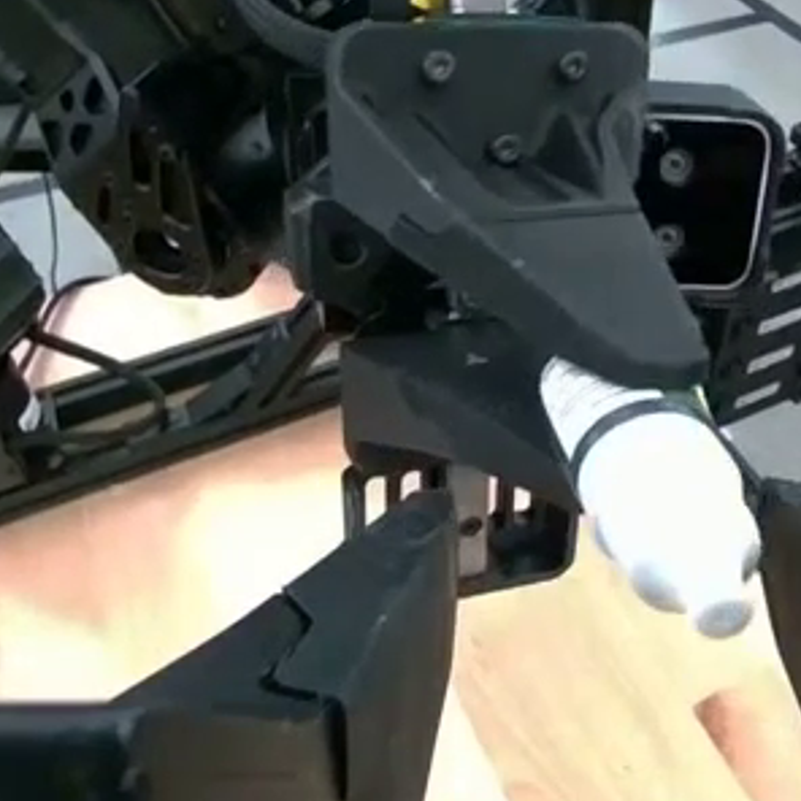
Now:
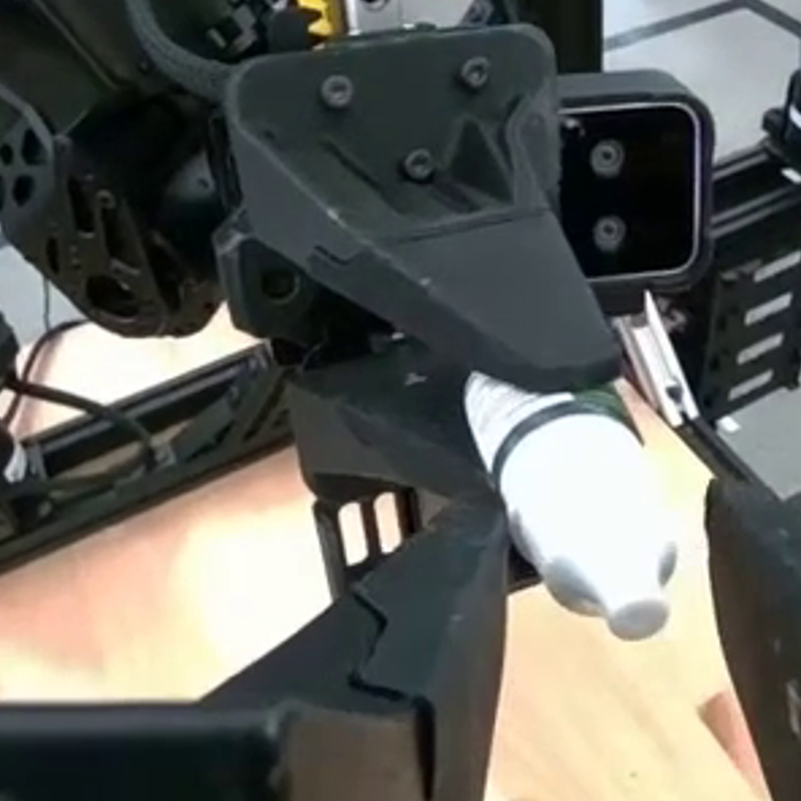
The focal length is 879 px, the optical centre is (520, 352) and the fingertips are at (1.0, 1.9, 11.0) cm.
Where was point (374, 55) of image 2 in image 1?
[478, 35]
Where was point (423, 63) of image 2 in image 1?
[524, 50]
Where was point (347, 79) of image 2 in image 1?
[450, 56]
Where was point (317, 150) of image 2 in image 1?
[412, 121]
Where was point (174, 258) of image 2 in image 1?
[225, 217]
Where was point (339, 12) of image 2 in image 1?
out of view
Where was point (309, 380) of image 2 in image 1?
[367, 348]
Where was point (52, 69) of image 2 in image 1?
[121, 19]
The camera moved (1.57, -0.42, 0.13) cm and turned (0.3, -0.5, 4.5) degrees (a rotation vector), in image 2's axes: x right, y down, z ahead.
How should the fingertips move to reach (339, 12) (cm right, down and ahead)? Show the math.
Match in image 1: out of view, so can't triangulate
Depth: about 14.5 cm
Right of the camera = (x - centre x) * depth / focal length = (339 - 520) * 14.5 / 879 = -3.0 cm
Down from the camera = (y - centre y) * depth / focal length = (12 - 352) * 14.5 / 879 = -5.6 cm
Offset = (right, down, depth) - fingertips = (-3.0, -5.6, 14.5) - (1.0, 1.9, 11.0) = (-4.0, -7.5, 3.5) cm
Between the fingers? no
